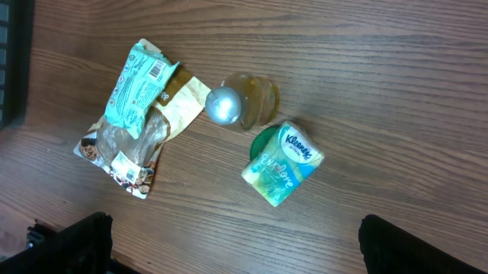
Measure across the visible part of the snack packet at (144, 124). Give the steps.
Physical size ≈ 21.7 cm
Edges: (109, 173), (185, 69)
Size in pixels = sqrt((185 - 109)^2 + (173 - 69)^2) = 129 px
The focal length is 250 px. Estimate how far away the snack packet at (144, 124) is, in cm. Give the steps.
Distance = focal length * physical size / size in pixels = 250 * 21.7 / 129 = 42.1 cm
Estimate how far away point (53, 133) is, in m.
0.484
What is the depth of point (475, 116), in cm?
28.3
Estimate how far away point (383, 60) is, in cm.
30.3
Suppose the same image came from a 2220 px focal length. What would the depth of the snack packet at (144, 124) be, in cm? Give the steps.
Distance = focal length * physical size / size in pixels = 2220 * 21.7 / 129 = 373.4 cm
